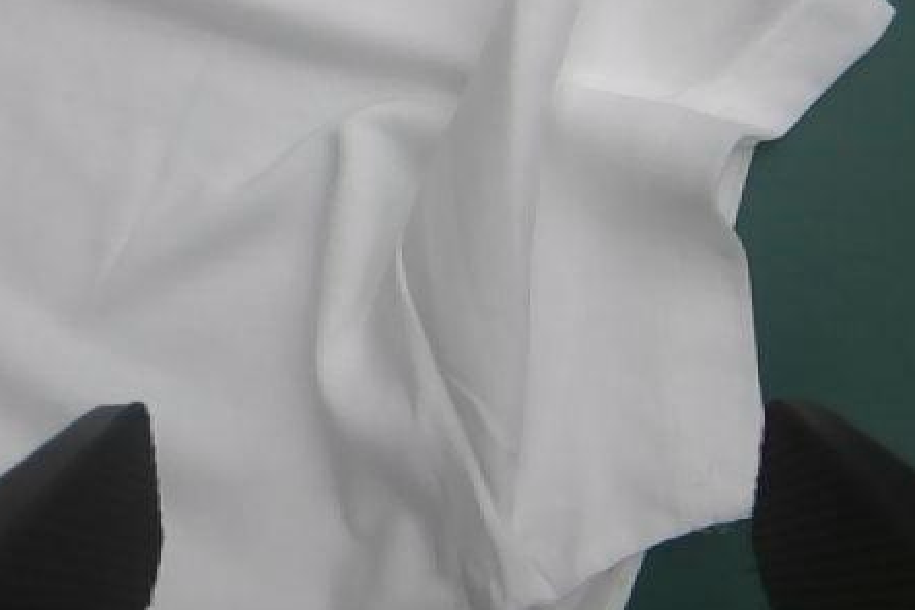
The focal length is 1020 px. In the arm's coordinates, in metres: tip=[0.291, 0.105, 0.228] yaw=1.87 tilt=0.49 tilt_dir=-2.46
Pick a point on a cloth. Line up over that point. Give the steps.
Cloth: at (310, 110)
Going straight down, the gripper lands at: (549, 381)
Gap right in the image: about -0.066 m
Gap up in the image: about 0.072 m
Image right, in the arm's axes = (cos(yaw), sin(yaw)) = (cos(1.87), sin(1.87)) = (-0.295, 0.956)
Image up, in the arm's axes = (-sin(yaw), cos(yaw)) = (-0.956, -0.295)
Move = gap right * image right + gap up * image up = -0.066 * (-0.295, 0.956) + 0.072 * (-0.956, -0.295) = (-0.049, -0.084) m
Target = tip + move = (0.291, 0.105) + (-0.049, -0.084) = (0.242, 0.021) m
Distance to move = sqrt((-0.049)^2 + (-0.084)^2) = 0.097 m
Already lined up (within 0.02 m)? 0.097 >= 0.02, so no
